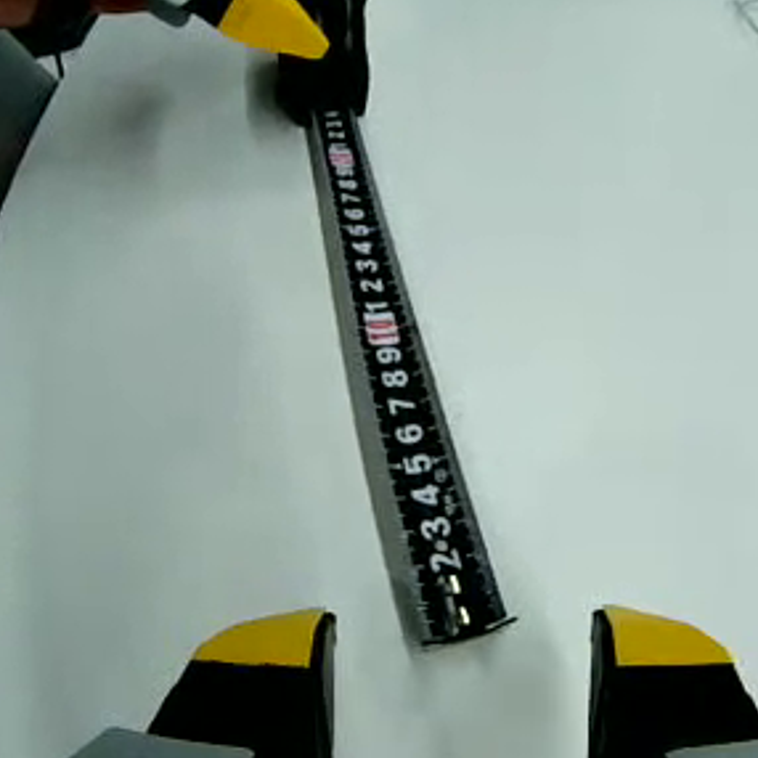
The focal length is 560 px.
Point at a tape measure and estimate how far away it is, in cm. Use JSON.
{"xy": [430, 528], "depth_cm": 15.0}
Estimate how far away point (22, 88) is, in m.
0.287
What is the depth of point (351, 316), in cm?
19.6
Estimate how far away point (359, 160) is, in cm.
24.0
